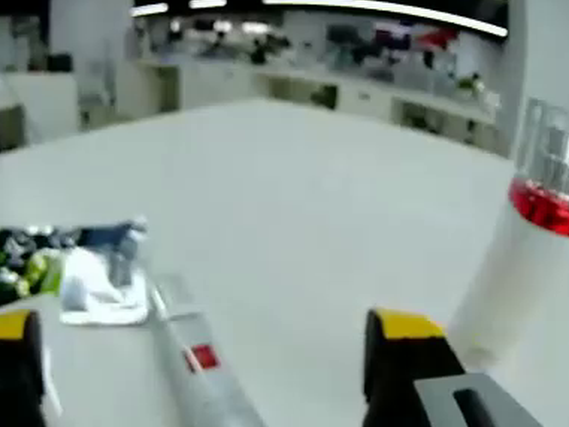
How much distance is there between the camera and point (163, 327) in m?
0.160

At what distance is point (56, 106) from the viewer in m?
1.543

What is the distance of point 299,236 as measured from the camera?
0.305m

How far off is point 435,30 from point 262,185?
5053 millimetres

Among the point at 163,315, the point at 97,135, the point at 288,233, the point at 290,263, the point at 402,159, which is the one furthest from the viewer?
the point at 402,159

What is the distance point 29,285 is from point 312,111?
860 mm

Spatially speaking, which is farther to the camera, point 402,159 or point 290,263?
point 402,159

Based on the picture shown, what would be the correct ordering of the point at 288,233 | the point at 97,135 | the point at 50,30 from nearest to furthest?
the point at 288,233, the point at 97,135, the point at 50,30

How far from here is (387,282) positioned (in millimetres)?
259

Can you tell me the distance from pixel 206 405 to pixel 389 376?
85 millimetres

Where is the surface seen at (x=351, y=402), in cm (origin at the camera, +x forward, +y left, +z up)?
(15.8, -4.5, -10.8)

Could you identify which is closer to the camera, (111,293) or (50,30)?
(111,293)

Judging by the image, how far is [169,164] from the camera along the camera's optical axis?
0.418 metres

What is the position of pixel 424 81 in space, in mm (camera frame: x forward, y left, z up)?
(2896, -1545, 1287)

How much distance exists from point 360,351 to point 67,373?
0.178 metres

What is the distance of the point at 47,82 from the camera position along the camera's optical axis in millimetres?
1445

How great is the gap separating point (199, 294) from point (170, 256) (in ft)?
0.165

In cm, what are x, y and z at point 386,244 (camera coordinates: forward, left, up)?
(31.3, -10.5, -3.2)

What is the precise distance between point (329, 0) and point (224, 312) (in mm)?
5245

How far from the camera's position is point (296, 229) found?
0.316 metres

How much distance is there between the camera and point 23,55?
9.738ft

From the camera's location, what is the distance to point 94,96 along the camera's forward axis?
2986mm

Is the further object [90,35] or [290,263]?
[90,35]
